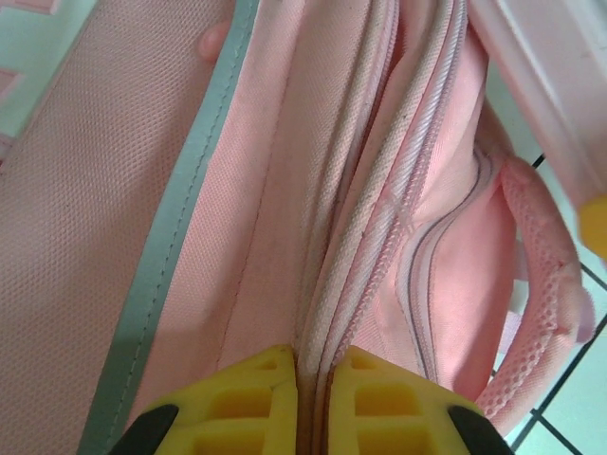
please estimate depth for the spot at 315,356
3.1 in.
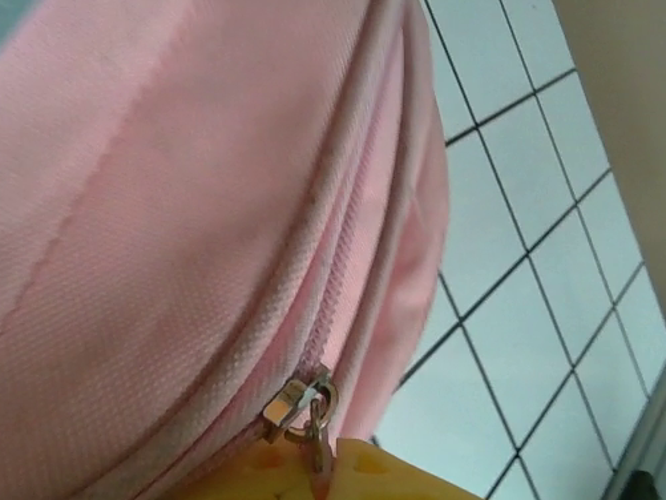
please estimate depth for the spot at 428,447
11.5 in.
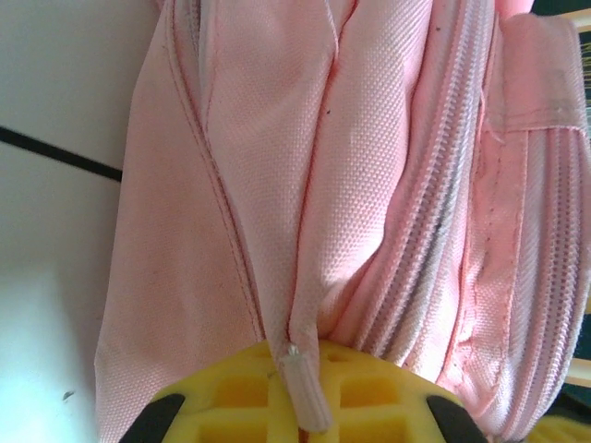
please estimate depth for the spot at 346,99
3.1 in.
